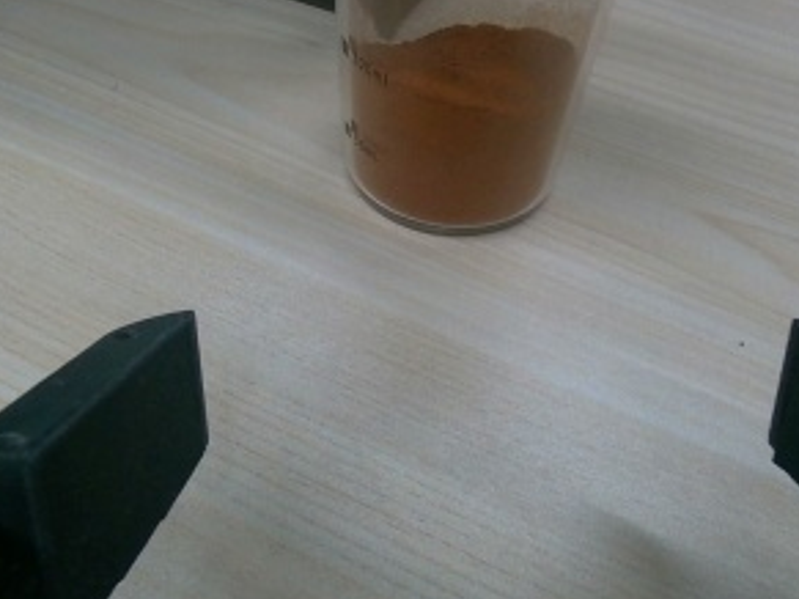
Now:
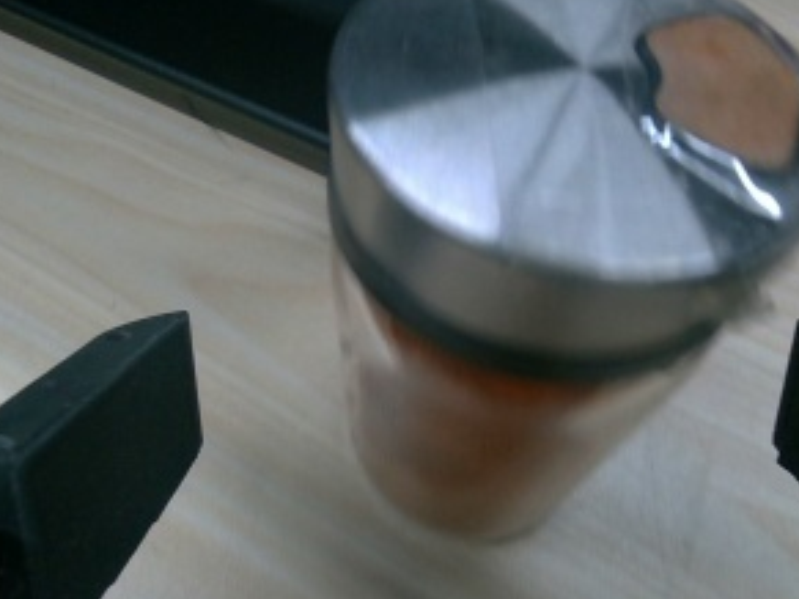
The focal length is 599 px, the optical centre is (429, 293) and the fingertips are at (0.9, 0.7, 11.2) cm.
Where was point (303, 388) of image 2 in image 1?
[297, 140]
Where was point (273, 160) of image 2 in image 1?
out of view
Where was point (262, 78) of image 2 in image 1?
out of view
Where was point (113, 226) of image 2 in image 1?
[110, 34]
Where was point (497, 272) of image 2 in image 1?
out of view
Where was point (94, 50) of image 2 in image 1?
out of view
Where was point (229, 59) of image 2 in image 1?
out of view
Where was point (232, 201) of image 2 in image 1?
[220, 19]
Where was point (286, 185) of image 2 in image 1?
[270, 9]
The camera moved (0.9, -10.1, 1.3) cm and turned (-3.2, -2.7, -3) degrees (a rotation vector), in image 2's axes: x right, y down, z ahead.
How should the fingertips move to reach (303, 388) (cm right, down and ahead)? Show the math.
In image 1: (297, 140)
Lens distortion: small
With the camera's turn undone = (297, 140) rotated by (3.2, 2.7, 3) degrees = (334, 99)
Disparity in y = 99 − 388 = -289 px
Pixels from centre = 99 − 293 = -194 px
Depth = (focal length × move down − pixels from centre × move ahead) ÷ disparity = (599 × (-10.1) − (-194) × 1.3) ÷ (-289) = (-6049.9 − (-252.2)) ÷ (-289) = -5797.7 ÷ (-289) = 20.1 cm
Right of the camera = (x − centre x) × depth ÷ focal length = (303 − 429) × 20.1 ÷ 599 = -4.2 cm
Down from the camera = (y − centre y) × depth ÷ focal length = (388 − 293) × 20.1 ÷ 599 = 3.2 cm
From the fingertips = (right, down, depth) − fingertips = (-4.2, 3.2, 20.1) − (0.9, 0.7, 11.2) = (-5.1, 2.5, 8.9) cm
Would the fingertips close on that exact spot? no
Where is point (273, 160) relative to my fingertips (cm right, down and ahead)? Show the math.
In image 1: out of view, so can't triangulate
Estimated depth ≈ 25.7 cm
Right of the camera = (x − centre x) × depth ÷ focal length = (273 − 429) × 25.7 ÷ 599 = -6.7 cm
Down from the camera = (y − centre y) × depth ÷ focal length = (160 − 293) × 25.7 ÷ 599 = -5.7 cm
From the fingertips = (right, down, depth) − fingertips = (-6.7, -5.7, 25.7) − (0.9, 0.7, 11.2) = (-7.6, -6.4, 14.5) cm
Would the fingertips close on that exact spot? no
